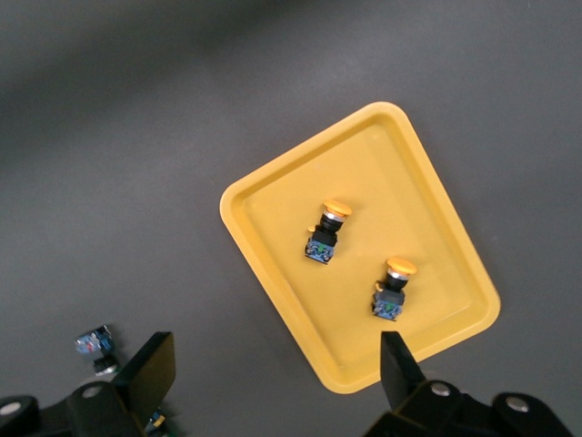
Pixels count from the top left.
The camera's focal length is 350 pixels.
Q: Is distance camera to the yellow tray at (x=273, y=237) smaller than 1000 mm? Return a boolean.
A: true
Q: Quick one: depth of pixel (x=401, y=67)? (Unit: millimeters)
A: 443 mm
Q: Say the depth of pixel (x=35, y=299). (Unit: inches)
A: 20.9 in
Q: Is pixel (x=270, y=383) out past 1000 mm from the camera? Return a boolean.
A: false
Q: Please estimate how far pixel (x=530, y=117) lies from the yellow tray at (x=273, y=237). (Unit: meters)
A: 0.367 m
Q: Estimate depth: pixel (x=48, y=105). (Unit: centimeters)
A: 47.8 cm
